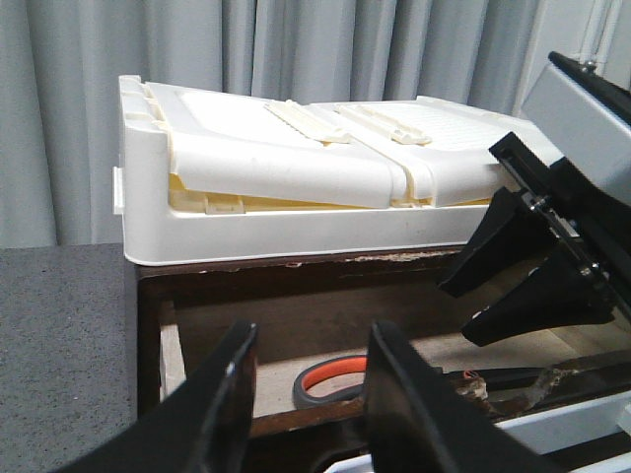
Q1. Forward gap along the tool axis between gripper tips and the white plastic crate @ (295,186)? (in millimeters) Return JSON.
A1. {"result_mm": 163}

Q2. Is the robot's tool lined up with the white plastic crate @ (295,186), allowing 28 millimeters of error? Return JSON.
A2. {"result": true}

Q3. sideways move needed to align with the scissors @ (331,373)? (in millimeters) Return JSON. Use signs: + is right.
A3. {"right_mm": 13}

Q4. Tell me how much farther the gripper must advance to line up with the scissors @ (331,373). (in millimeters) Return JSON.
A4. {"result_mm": 156}

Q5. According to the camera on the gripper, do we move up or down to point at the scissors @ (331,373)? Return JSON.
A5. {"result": "down"}

